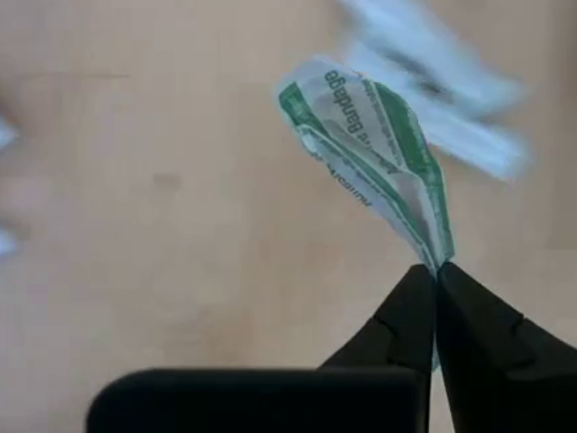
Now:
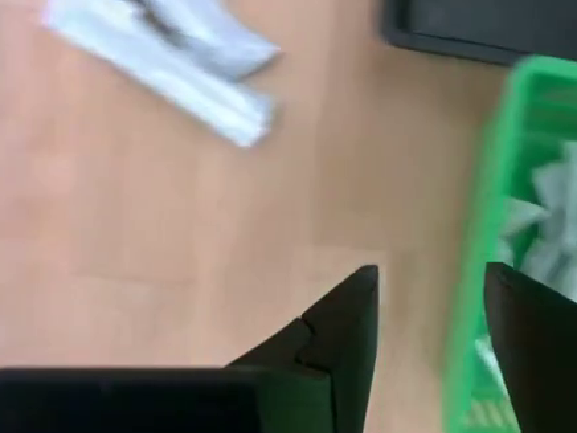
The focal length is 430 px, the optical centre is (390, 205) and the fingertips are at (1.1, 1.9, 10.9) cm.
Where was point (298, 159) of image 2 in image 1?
[540, 182]
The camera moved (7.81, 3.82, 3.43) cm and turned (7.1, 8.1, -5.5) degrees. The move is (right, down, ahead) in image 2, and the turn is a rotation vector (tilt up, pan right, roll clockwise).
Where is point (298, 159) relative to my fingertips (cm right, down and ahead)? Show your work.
Match in image 1: (540, 182)
Lens distortion: small
Without the rotation = (540, 182) rotated by (-7.1, -8.1, 5.5) degrees = (474, 246)
Shift in x = 474 - 298 = 176 px
Pixels from centre = 474 - 390 = 84 px
Depth = (focal length * move right - pixels from centre * move ahead) / shift = (430 * 7.81 - 84 * 3.43) / 176 = (3358.3 - 288.12) / 176 = 3070.18 / 176 = 17.4 cm
Right of the camera = (x - centre x) * depth / focal length = (298 - 390) * 17.4 / 430 = -3.7 cm
Down from the camera = (y - centre y) * depth / focal length = (159 - 205) * 17.4 / 430 = -1.9 cm
Offset = (right, down, depth) - fingertips = (-3.7, -1.9, 17.4) - (1.1, 1.9, 10.9) = (-4.8, -3.8, 6.5) cm
Between the fingers? no
